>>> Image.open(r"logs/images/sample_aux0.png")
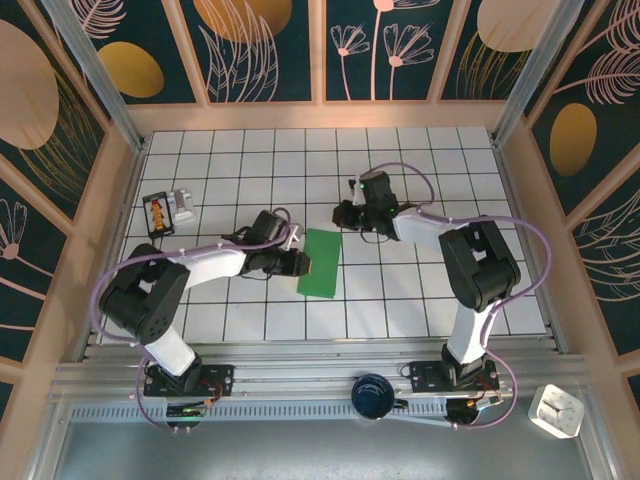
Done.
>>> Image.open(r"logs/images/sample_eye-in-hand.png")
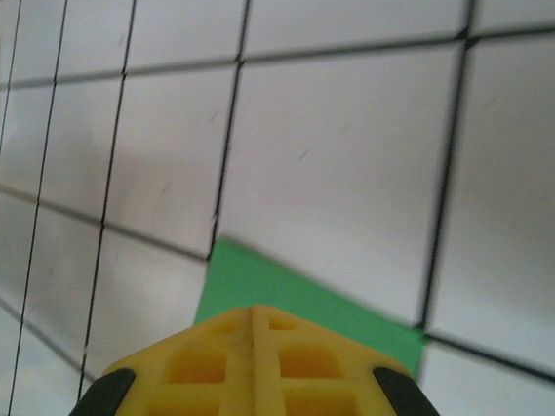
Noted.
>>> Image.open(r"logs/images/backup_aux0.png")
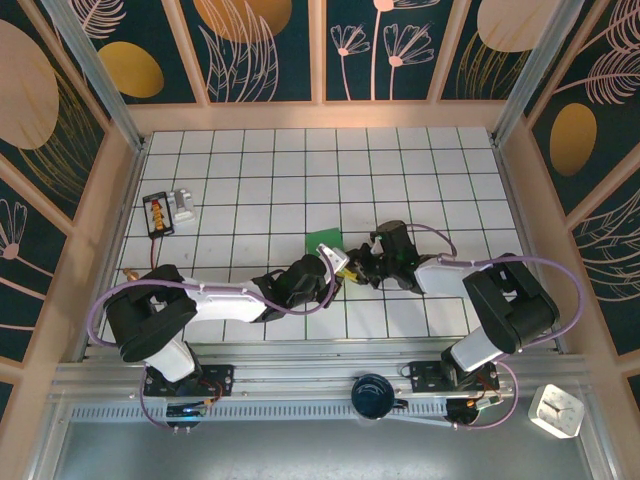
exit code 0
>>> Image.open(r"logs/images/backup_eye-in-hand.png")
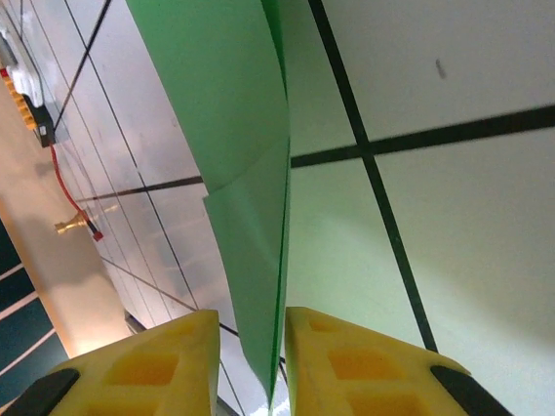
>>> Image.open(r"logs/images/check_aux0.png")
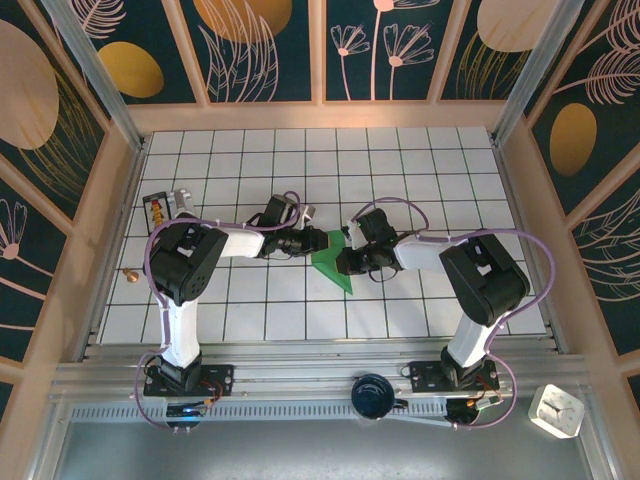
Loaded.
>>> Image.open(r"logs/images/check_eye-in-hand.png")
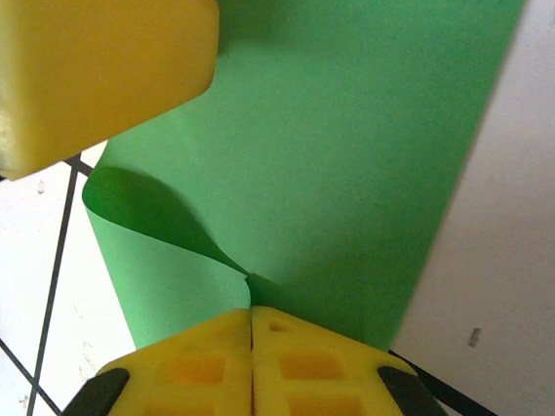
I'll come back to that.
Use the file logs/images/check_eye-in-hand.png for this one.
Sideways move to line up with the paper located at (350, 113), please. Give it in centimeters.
2.1 right
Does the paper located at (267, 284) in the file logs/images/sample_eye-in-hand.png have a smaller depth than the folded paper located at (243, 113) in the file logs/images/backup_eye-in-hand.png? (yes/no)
No
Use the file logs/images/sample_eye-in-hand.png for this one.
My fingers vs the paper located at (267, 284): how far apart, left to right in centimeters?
0.9 right
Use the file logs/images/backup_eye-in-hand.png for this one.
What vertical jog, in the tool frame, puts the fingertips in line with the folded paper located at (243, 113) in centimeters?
3.5 up
